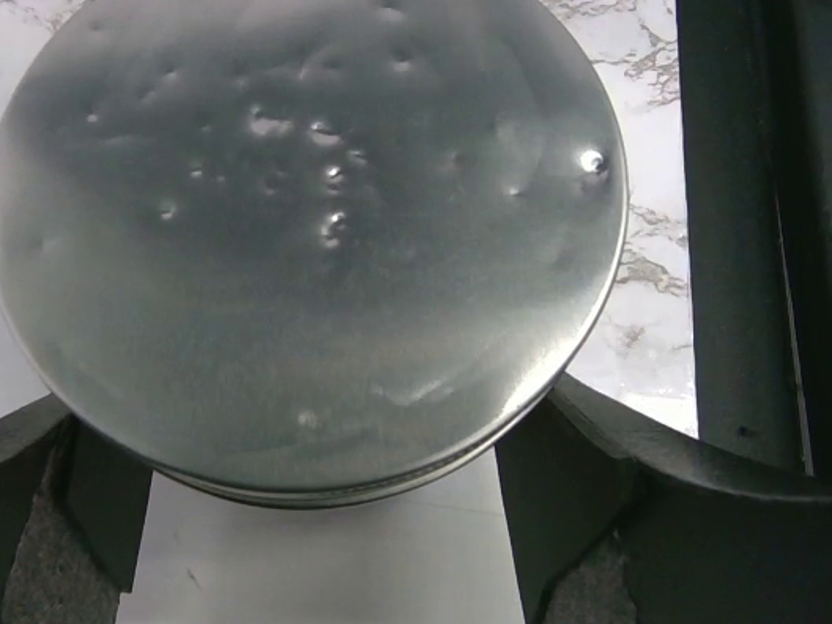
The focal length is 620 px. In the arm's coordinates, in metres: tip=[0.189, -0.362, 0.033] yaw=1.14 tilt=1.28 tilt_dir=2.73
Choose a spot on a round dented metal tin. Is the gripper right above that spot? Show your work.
Round dented metal tin: at (304, 193)
Spot straight below the gripper: (330, 352)
Error right in the image ≈ 0.003 m
Error up in the image ≈ -0.003 m
Image right, in the arm's axes = (cos(yaw), sin(yaw)) = (cos(1.14), sin(1.14)) = (0.418, 0.909)
Image up, in the arm's axes = (-sin(yaw), cos(yaw)) = (-0.909, 0.418)
Move = error right × image right + error up × image up = 0.003 × (0.418, 0.909) + (-0.003) × (-0.909, 0.418) = (0.004, 0.001) m
New position = tip + move = (0.189, -0.362) + (0.004, 0.001) = (0.193, -0.361) m
Length of the move = √(0.004² + 0.001²) = 0.004 m
Lined up (within 0.02 m)? 0.004 < 0.02, so yes
